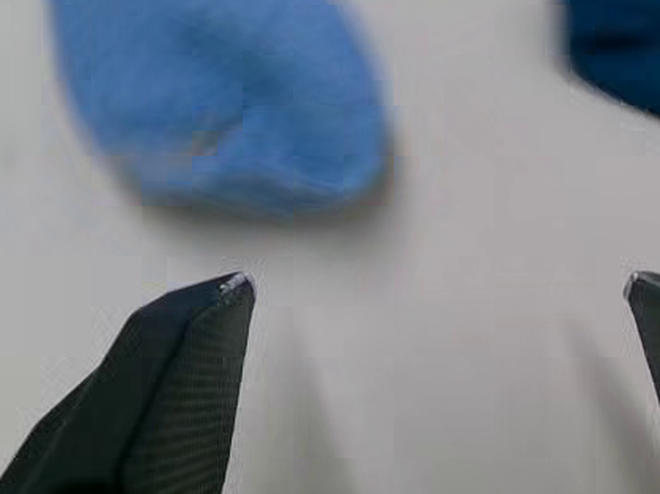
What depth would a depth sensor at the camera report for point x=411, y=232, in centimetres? 15.3
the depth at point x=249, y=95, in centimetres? 15.4
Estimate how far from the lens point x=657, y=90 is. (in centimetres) 17.0
